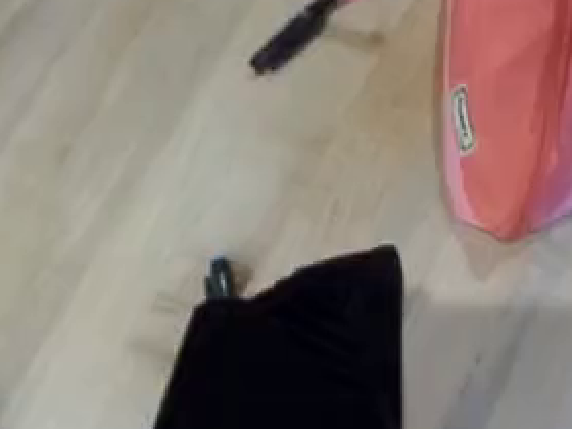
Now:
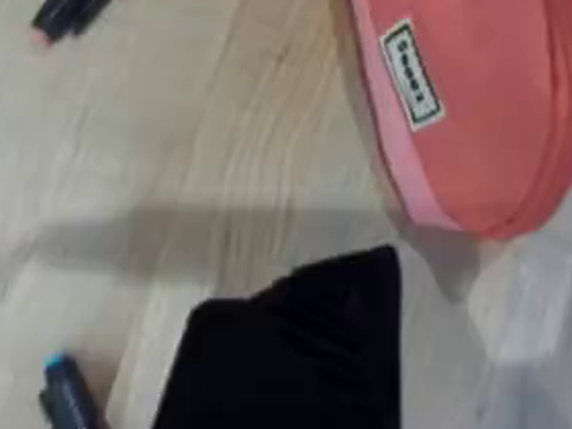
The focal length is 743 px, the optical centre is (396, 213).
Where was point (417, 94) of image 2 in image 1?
[464, 132]
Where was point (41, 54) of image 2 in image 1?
[251, 81]
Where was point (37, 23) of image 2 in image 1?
[252, 63]
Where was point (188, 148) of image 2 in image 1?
[324, 149]
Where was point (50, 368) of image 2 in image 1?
[215, 262]
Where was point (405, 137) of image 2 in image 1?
[455, 159]
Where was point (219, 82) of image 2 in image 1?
[352, 112]
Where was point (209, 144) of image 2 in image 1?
[337, 149]
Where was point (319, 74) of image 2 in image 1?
[417, 115]
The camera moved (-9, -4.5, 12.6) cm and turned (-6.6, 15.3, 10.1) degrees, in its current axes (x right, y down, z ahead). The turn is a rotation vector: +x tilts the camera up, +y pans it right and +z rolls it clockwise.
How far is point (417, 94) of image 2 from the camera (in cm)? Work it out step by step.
Same point in image 1: (464, 132)
Lens distortion: small
With the camera's turn undone = (464, 132) rotated by (6.6, -15.3, -10.1) degrees = (240, 49)
Parallax in x = 240 - 417 = -177 px
Pixels from centre = 240 - 396 = -156 px
Depth = (focal length * move right - pixels from centre * move ahead) / parallax = (743 * (-9) - (-156) * 12.6) / (-177) = (-6687 - (-1965.6)) / (-177) = -4721.4 / (-177) = 26.7 cm
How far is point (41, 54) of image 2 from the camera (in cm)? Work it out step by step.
Same point in image 1: (251, 81)
Lens distortion: small
With the camera's turn undone = (251, 81) rotated by (6.6, -15.3, -10.1) degrees = (-12, 23)
Parallax in x = -12 - 41 = -53 px
Pixels from centre = -12 - 396 = -408 px
Depth = (focal length * move right - pixels from centre * move ahead) / parallax = (743 * (-9) - (-408) * 12.6) / (-53) = (-6687 - (-5140.8)) / (-53) = -1546.2 / (-53) = 29.2 cm
